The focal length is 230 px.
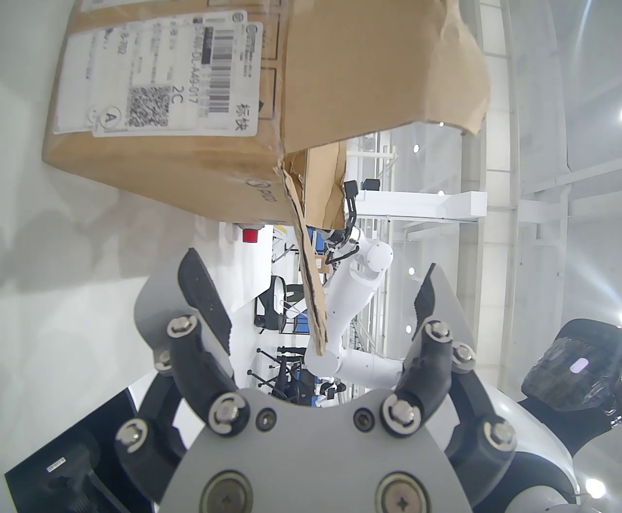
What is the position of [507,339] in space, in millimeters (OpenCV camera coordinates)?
(4117, 1810, 4848)

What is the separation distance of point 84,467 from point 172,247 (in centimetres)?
64.2

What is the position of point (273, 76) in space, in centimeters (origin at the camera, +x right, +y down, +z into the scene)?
(-2.3, -9.3, 11.7)

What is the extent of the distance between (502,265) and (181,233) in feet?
20.125

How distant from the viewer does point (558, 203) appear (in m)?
3.955

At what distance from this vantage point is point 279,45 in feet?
0.376

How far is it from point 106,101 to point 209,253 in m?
0.305

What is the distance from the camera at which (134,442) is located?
60 mm

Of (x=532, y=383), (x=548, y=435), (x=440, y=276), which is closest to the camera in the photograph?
(x=440, y=276)

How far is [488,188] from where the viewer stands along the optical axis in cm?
471.1

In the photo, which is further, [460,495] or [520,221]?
[520,221]

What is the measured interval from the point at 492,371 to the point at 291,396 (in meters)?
4.671

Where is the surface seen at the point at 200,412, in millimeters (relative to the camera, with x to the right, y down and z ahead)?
(-33, 43, 62)

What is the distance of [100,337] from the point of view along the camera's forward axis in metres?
0.195

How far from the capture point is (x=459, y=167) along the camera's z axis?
5.210 meters

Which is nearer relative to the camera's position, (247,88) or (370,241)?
(247,88)

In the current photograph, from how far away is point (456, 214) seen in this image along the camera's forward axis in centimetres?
516.6

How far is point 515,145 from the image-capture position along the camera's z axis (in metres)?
4.518

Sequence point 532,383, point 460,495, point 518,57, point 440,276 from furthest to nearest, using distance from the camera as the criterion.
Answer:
point 518,57 → point 532,383 → point 440,276 → point 460,495

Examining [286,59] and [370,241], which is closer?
[286,59]

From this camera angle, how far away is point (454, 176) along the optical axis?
17.426ft

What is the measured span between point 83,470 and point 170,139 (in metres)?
0.806

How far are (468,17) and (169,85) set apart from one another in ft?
25.110
